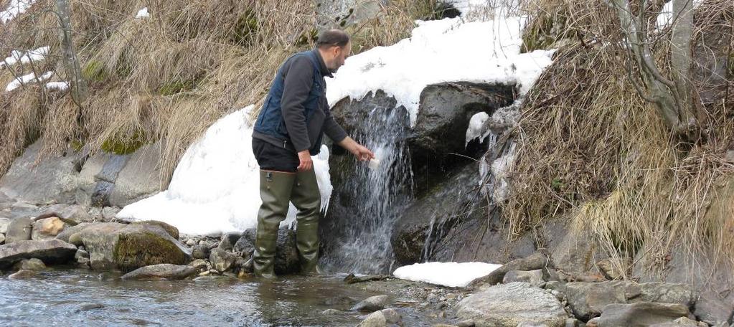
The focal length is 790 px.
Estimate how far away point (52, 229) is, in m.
7.238
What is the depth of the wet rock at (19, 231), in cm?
725.4
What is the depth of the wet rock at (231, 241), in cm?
674.6
